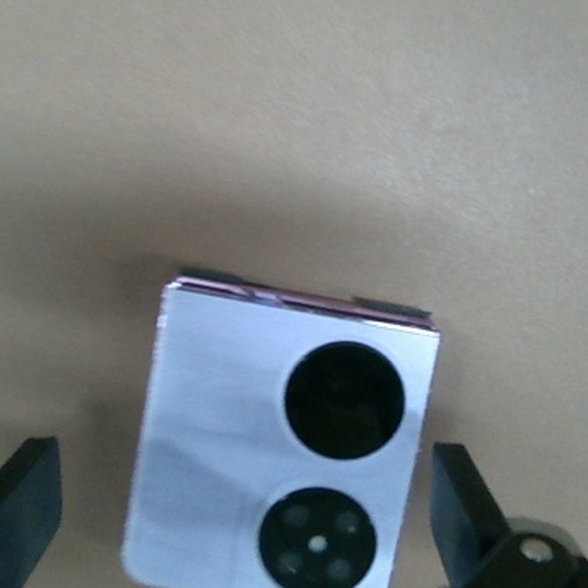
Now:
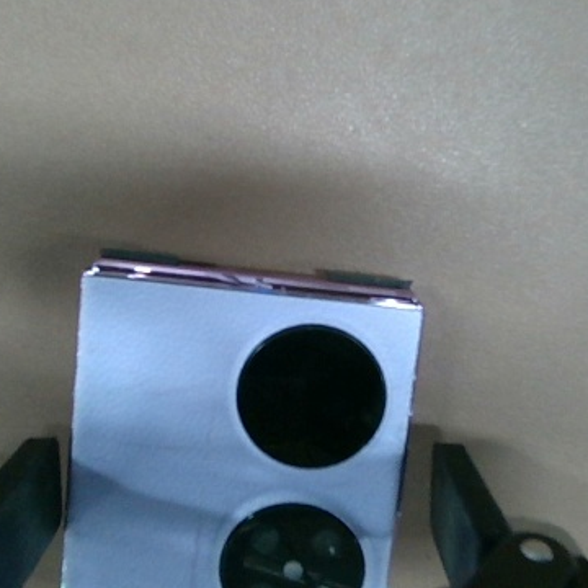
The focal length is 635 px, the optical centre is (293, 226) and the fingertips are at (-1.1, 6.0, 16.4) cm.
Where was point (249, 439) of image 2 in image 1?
[291, 432]
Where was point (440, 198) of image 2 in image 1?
[458, 246]
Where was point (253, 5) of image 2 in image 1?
[318, 79]
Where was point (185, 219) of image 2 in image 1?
[246, 246]
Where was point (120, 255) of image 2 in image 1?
[196, 273]
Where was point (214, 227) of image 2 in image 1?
[270, 255]
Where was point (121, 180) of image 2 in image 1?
[198, 211]
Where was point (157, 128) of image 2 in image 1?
[231, 171]
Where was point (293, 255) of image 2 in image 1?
[333, 283]
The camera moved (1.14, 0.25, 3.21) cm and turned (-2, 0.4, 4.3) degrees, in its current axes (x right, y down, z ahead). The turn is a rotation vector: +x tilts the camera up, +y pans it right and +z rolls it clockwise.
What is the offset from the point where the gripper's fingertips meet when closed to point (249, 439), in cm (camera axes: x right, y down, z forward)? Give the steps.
Same point in image 1: (291, 432)
Lens distortion: small
With the camera's turn undone = (291, 432) rotated by (2, -0.4, -4.3) degrees = (301, 408)
Shift in x = 301 − 249 = 52 px
Pixels from centre = 301 − 293 = 8 px
Depth = (focal length × move right − pixels from centre × move ahead) ÷ shift = (635 × 1.14 − 8 × 3.21) ÷ 52 = (723.9 − 25.68) ÷ 52 = 698.22 ÷ 52 = 13.4 cm
Right of the camera = (x − centre x) × depth ÷ focal length = (249 − 293) × 13.4 ÷ 635 = -0.9 cm
Down from the camera = (y − centre y) × depth ÷ focal length = (439 − 226) × 13.4 ÷ 635 = 4.5 cm
From the fingertips = (right, down, depth) − fingertips = (-0.9, 4.5, 13.4) − (-1.1, 6.0, 16.4) = (0.2, -1.5, -3.0) cm
Would closing now pinch that exact spot? maybe
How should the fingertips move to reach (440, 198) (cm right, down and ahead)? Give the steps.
Same point in image 1: (458, 246)
Lens distortion: small, but the point shifts too little to triangulate reliably
Depth ≈ 14.9 cm
Right of the camera = (x − centre x) × depth ÷ focal length = (440 − 293) × 14.9 ÷ 635 = 3.4 cm
Down from the camera = (y − centre y) × depth ÷ focal length = (198 − 226) × 14.9 ÷ 635 = -0.7 cm
From the fingertips = (right, down, depth) − fingertips = (3.4, -0.7, 14.9) − (-1.1, 6.0, 16.4) = (4.5, -6.7, -1.5) cm
Would closing now pinch that exact spot? no
